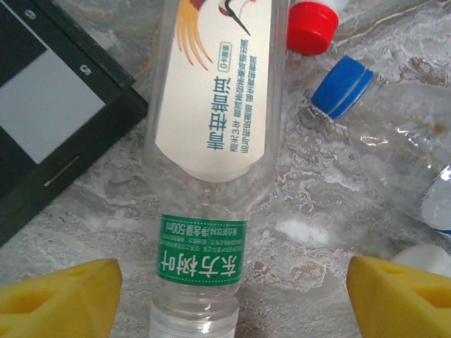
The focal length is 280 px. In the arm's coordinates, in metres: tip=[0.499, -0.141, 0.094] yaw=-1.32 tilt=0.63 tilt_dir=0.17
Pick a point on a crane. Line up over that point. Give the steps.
Crane: at (187, 28)
Going straight down, the gripper lands at: (229, 262)
Error right in the image ≈ -0.019 m
Error up in the image ≈ 0.096 m
Image right, in the arm's axes = (cos(yaw), sin(yaw)) = (cos(-1.32), sin(-1.32)) = (0.248, -0.969)
Image up, in the arm's axes = (-sin(yaw), cos(yaw)) = (0.969, 0.248)
Move = error right * image right + error up * image up = -0.019 * (0.248, -0.969) + 0.096 * (0.969, 0.248) = (0.088, 0.042) m
Target = tip + move = (0.499, -0.141) + (0.088, 0.042) = (0.587, -0.099) m
Distance to move = sqrt(0.088^2 + 0.042^2) = 0.098 m
Lined up to begin with (within 0.02 m)? 0.098 >= 0.02, so no
